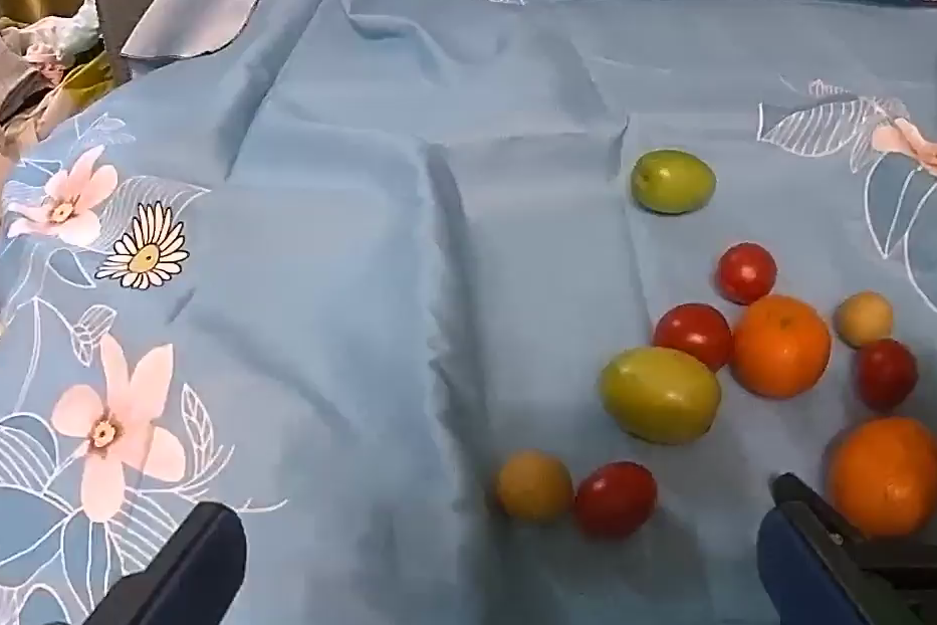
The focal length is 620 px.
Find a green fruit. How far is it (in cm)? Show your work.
Pixel: (660, 395)
Endpoints: (601, 375), (715, 413)
Span in pixels = sqrt((715 - 601)^2 + (413 - 375)^2) = 120 px
True span ≈ 4.4 cm
Distance = focal length * true span / span in pixels = 620 * 4.4 / 120 = 22.7 cm
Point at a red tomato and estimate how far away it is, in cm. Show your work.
Pixel: (616, 499)
Endpoints: (583, 532), (646, 469)
Span in pixels = sqrt((646 - 583)^2 + (532 - 469)^2) = 89 px
True span ≈ 3.0 cm
Distance = focal length * true span / span in pixels = 620 * 3.0 / 89 = 20.9 cm
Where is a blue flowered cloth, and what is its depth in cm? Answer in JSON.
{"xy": [342, 259], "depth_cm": 27.9}
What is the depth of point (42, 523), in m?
0.201
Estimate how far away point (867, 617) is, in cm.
6.9
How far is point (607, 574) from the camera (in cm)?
19.7
